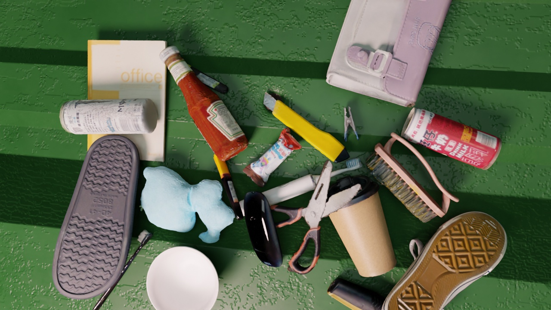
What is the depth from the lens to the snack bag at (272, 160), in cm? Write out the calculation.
Edges: (251, 180), (294, 137)
Actual size parallel to the image plane ~ 9.9 cm
Apparent size = sqrt((294 - 251)**2 + (180 - 137)**2) = 61 px
Focal length ~ 390 px
Distance = focal length * actual size / apparent size = 390 * 9.9 / 61 = 63.3 cm
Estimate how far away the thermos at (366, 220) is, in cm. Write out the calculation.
Edges: (347, 175), (371, 277)
Actual size parallel to the image plane ~ 16.0 cm
Apparent size = sqrt((371 - 347)**2 + (277 - 175)**2) = 105 px
Distance = focal length * actual size / apparent size = 390 * 16.0 / 105 = 59.4 cm
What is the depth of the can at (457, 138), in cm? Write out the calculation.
Edges: (405, 121), (497, 156)
Actual size parallel to the image plane ~ 15.1 cm
Apparent size = sqrt((497 - 405)**2 + (156 - 121)**2) = 98 px
Distance = focal length * actual size / apparent size = 390 * 15.1 / 98 = 60.1 cm
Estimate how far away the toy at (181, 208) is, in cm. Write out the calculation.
Edges: (141, 192), (235, 217)
Actual size parallel to the image plane ~ 16.1 cm
Apparent size = sqrt((235 - 141)**2 + (217 - 192)**2) = 97 px
Distance = focal length * actual size / apparent size = 390 * 16.1 / 97 = 64.7 cm
